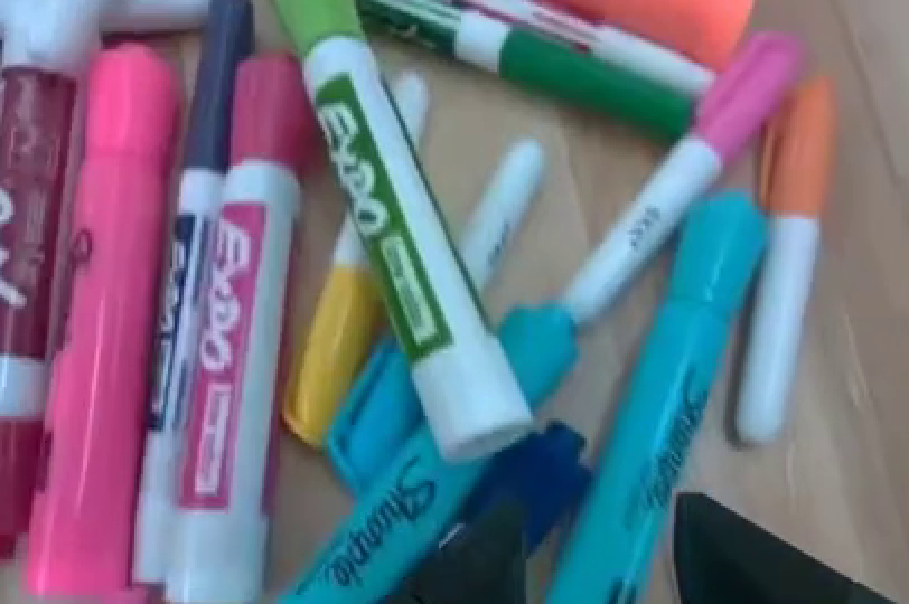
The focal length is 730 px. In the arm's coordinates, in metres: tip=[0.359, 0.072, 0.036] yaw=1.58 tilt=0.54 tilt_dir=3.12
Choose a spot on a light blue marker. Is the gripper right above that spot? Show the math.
Light blue marker: pixel (645, 470)
Going straight down, the gripper lands at: (582, 519)
Offset right in the image ≈ 0.013 m
Offset up in the image ≈ 0.010 m
Image right, in the arm's axes = (cos(yaw), sin(yaw)) = (cos(1.58), sin(1.58)) = (-0.009, 1.000)
Image up, in the arm's axes = (-sin(yaw), cos(yaw)) = (-1.000, -0.009)
Move = offset right × image right + offset up × image up = 0.013 × (-0.009, 1.000) + 0.010 × (-1.000, -0.009) = (-0.010, 0.013) m
Goal = tip + move = (0.359, 0.072) + (-0.010, 0.013) = (0.349, 0.085) m
Distance to move = √((-0.010)² + 0.013²) = 0.016 m
Lined up (within 0.02 m)? 0.016 < 0.02, so yes
